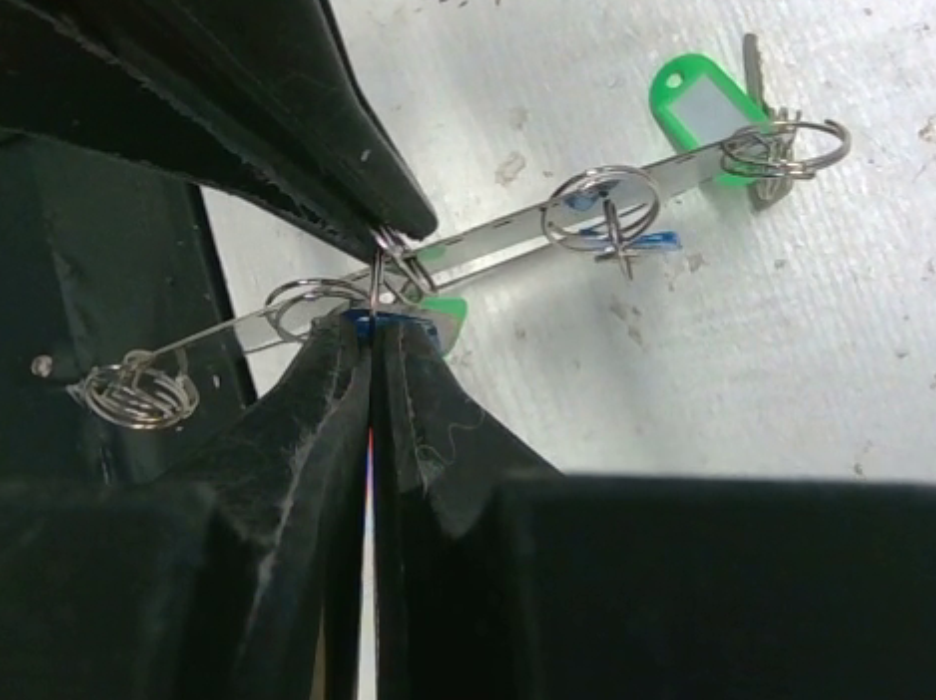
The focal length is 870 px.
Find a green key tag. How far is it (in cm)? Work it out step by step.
Position in the image: (701, 104)
Opposite edges: (670, 139), (729, 80)
Span in the image = √((729 − 670)² + (139 − 80)²) = 83 px
True span ≈ 2.4 cm
Distance from the camera = focal length × true span / span in the image = 870 × 2.4 / 83 = 25.2 cm
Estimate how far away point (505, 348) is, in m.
0.27
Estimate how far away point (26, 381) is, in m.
0.33
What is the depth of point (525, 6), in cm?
28.0
